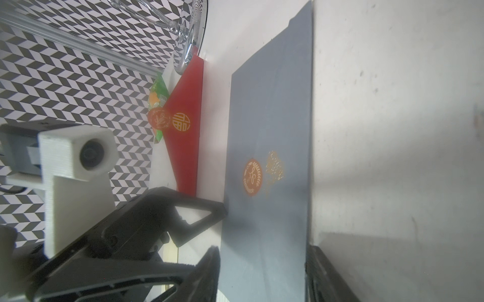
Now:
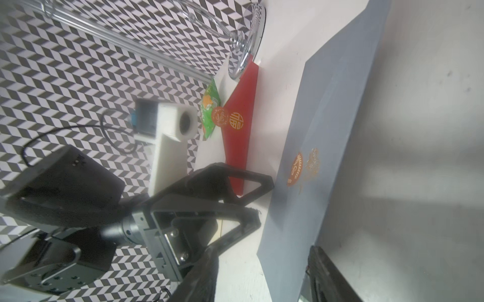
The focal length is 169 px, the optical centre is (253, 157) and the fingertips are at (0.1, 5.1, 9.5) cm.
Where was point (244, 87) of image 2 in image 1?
[187, 84]
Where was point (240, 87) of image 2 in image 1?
[182, 84]
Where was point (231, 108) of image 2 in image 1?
[172, 108]
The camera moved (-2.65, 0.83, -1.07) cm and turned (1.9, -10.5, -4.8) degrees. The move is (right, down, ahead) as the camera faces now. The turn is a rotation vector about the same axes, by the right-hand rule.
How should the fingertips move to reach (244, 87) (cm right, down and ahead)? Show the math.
Match in image 1: (187, 84)
Lens distortion: small
Without the rotation = (187, 84) rotated by (-1.9, 10.5, 4.8) degrees = (227, 90)
Shift in x = 227 - 244 = -17 px
Pixels from centre = 227 - 253 = -26 px
Depth = (focal length × move right - pixels from centre × move ahead) / shift = (169 × (-2.65) - (-26) × (-1.07)) / (-17) = (-447.85 - 27.82) / (-17) = -475.67 / (-17) = 28.0 cm
Right of the camera ≈ -1.4 cm
Down from the camera ≈ -10.8 cm
Offset = (right, down, depth) - fingertips = (-1.4, -10.8, 28.0) - (0.1, 5.1, 9.5) = (-1.5, -15.9, 18.5) cm
Between the fingers? no
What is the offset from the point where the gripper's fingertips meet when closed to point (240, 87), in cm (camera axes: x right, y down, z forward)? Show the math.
Match in image 1: (182, 84)
Lens distortion: small
Without the rotation = (182, 84) rotated by (-1.9, 10.5, 4.8) degrees = (222, 90)
Shift in x = 222 - 240 = -18 px
Pixels from centre = 222 - 253 = -31 px
Depth = (focal length × move right - pixels from centre × move ahead) / shift = (169 × (-2.65) - (-31) × (-1.07)) / (-18) = (-447.85 - 33.17) / (-18) = -481.02 / (-18) = 26.7 cm
Right of the camera ≈ -2.1 cm
Down from the camera ≈ -10.4 cm
Offset = (right, down, depth) - fingertips = (-2.1, -10.4, 26.7) - (0.1, 5.1, 9.5) = (-2.2, -15.5, 17.2) cm
Between the fingers? no
